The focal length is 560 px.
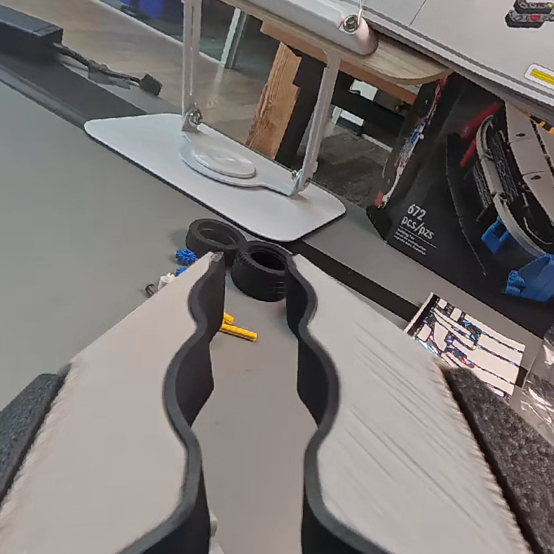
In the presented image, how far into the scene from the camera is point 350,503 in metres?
0.071

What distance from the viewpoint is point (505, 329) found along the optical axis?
47.4 centimetres

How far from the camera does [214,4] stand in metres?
5.007

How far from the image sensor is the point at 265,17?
44.0 cm

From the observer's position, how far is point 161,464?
0.249 feet

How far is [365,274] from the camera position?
47.1 cm
